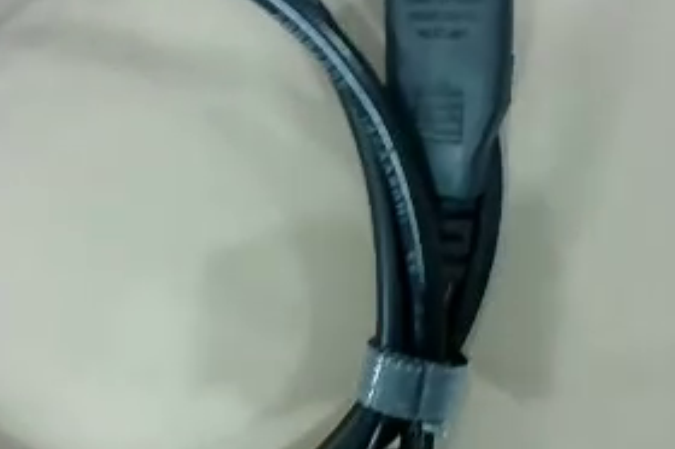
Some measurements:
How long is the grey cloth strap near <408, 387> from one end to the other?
Around 1.8 cm, longest side.
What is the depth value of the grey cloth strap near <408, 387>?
About 15.8 cm.
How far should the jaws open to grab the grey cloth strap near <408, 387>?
Around 1.1 cm across.
